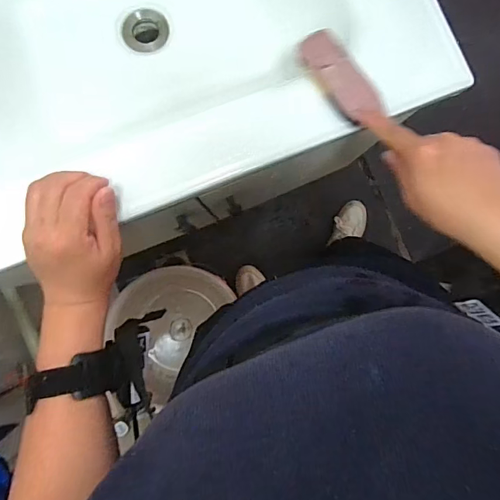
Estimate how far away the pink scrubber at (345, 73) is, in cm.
41.5
